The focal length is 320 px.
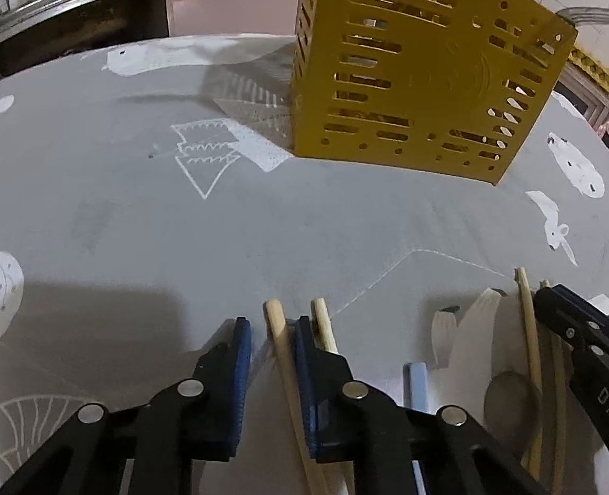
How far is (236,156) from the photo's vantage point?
172 mm

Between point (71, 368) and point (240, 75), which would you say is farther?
point (240, 75)

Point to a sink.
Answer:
(60, 2)

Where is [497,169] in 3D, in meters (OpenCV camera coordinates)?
(0.136, -0.054, 0.194)

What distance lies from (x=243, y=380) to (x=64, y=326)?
0.084 meters

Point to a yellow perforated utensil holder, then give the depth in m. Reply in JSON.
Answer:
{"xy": [419, 70], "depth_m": 0.138}

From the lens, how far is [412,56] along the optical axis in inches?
5.20

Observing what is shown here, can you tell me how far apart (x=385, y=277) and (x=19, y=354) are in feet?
0.555

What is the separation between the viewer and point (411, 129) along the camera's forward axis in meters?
0.170

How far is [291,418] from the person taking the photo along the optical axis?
10.7cm

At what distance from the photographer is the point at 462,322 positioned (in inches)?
5.41

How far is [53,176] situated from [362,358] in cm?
19.2

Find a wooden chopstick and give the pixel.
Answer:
(298, 413)

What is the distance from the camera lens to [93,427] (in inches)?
2.19

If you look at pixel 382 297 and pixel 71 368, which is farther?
pixel 382 297

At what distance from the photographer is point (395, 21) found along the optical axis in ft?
0.384

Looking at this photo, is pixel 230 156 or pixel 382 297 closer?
pixel 382 297

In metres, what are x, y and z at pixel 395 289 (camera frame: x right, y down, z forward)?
(0.041, 0.019, 0.142)

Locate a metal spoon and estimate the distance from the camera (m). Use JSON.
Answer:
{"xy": [510, 403], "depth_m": 0.117}

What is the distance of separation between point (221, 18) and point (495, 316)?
1104mm

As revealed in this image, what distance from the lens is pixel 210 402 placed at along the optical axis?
7.4 centimetres
